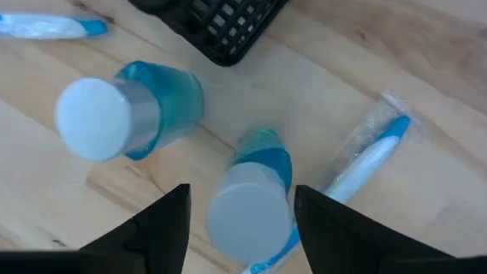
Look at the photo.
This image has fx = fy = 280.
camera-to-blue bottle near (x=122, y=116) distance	3 inches.
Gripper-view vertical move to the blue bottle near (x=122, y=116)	Up.
